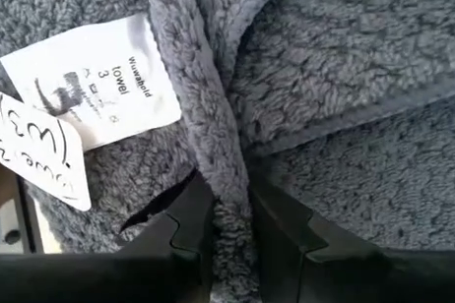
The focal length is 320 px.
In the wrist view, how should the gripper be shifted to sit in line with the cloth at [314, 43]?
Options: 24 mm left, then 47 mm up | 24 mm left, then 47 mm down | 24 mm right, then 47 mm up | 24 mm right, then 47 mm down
24 mm right, then 47 mm up
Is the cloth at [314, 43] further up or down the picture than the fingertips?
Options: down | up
up
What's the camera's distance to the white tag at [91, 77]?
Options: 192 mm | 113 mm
113 mm
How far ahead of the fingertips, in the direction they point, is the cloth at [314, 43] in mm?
9 mm.
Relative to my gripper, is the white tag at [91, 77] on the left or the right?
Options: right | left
left
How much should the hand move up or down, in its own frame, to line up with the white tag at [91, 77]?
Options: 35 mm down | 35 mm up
35 mm up
